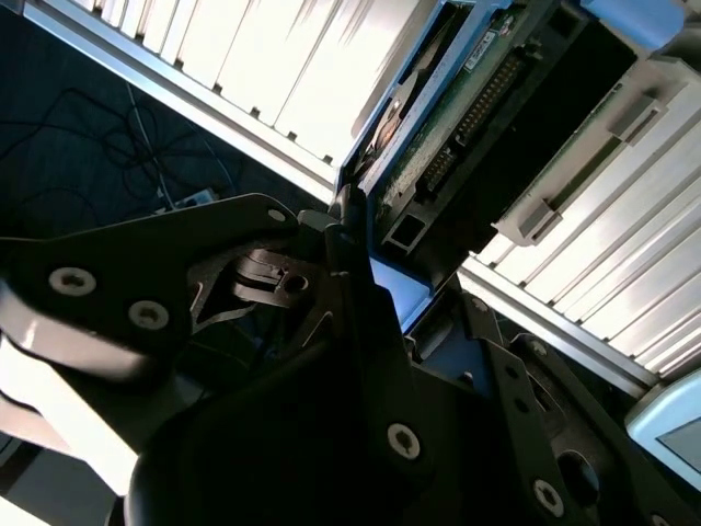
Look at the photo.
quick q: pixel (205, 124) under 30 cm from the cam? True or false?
False
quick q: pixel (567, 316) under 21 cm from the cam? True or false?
False
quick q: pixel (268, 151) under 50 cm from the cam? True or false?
True
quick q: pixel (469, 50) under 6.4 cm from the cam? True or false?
False
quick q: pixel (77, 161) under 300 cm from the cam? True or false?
True
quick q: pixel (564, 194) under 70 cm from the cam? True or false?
True
